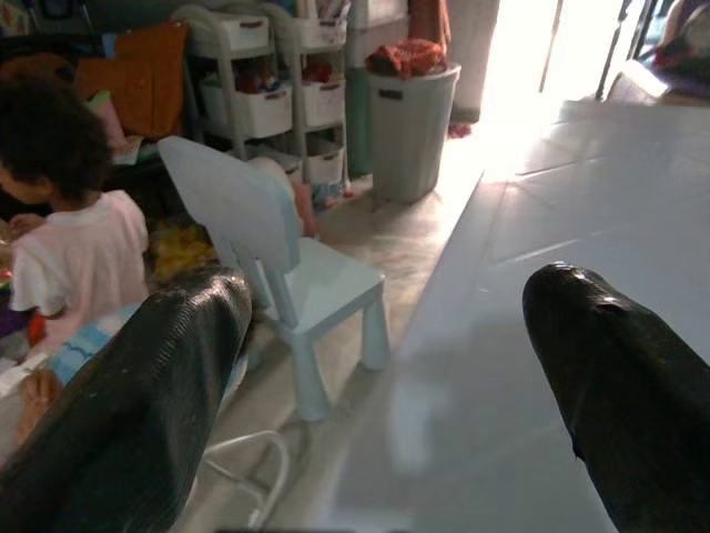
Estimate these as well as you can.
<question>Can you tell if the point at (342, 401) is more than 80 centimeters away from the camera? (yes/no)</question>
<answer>Yes.</answer>
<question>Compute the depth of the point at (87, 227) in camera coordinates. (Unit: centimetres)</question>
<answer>87.8 centimeters.</answer>
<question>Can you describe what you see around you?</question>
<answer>I see a cluttered indoor space with a small pale chair beside a smooth, light-coloured surface, and my two dark gripper fingers in the foreground. A child with dark curly hair is on the left, near a pile of colourful things. Behind them are shelves of white baskets and a tall grey bin, with bright light coming in at the back.</answer>
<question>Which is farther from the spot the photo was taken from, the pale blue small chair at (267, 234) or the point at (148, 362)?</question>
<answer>The pale blue small chair at (267, 234).</answer>
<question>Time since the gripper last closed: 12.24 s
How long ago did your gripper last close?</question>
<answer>My gripper last closed 12.24 seconds ago.</answer>
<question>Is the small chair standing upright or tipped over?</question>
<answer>The small chair is standing upright.</answer>
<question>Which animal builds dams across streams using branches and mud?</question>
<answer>The beaver</answer>
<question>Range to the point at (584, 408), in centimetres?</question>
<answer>7.9 centimeters.</answer>
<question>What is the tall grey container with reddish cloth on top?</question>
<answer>A plastic bin</answer>
